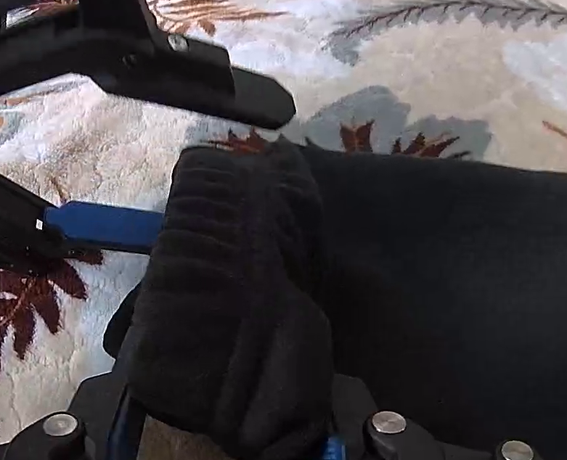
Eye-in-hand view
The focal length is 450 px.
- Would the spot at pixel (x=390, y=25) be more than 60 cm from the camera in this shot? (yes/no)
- no
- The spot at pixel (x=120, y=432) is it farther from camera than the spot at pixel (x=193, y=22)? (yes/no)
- no
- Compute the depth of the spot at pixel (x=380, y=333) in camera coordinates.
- ~13.4 cm
